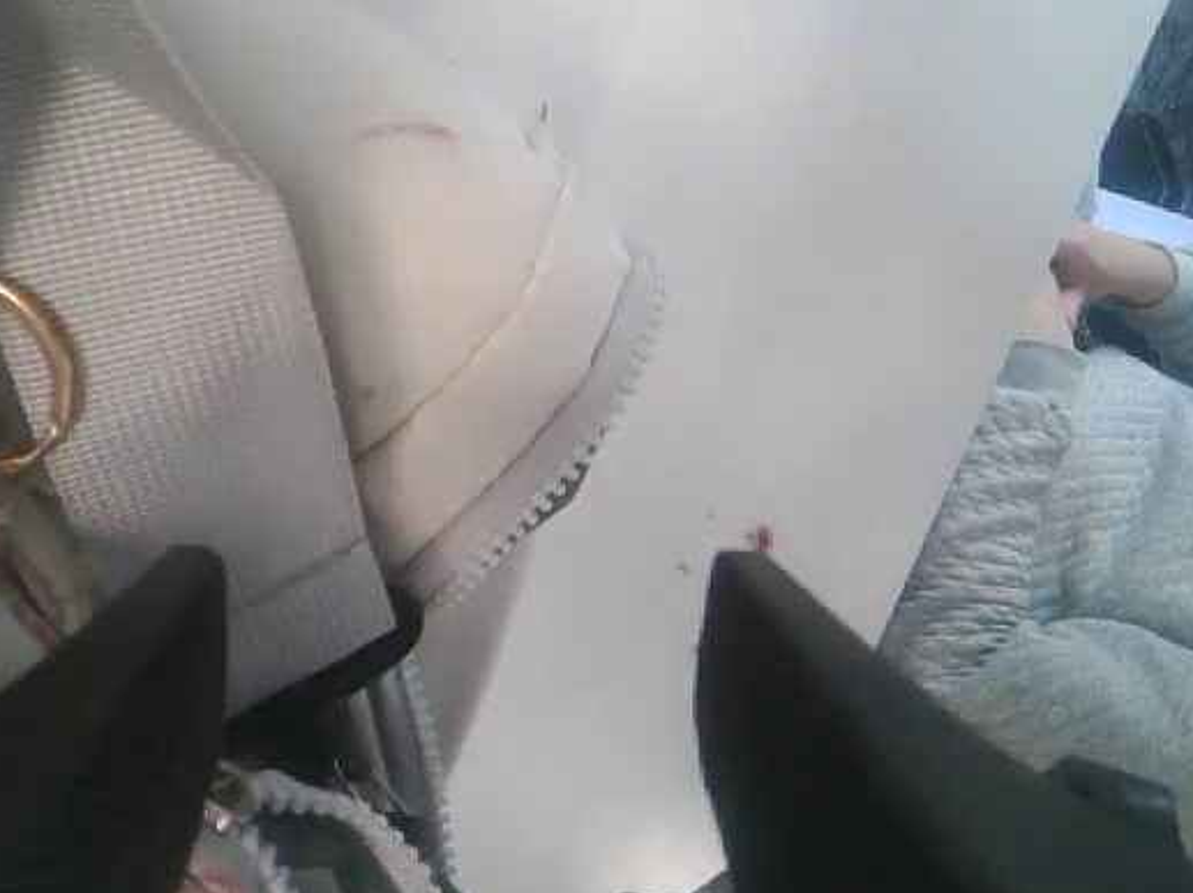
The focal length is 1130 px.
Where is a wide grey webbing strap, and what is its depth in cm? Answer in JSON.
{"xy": [104, 192], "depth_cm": 14.0}
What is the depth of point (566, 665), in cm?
34.1
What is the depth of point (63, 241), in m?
0.142
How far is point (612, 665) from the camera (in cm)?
36.1
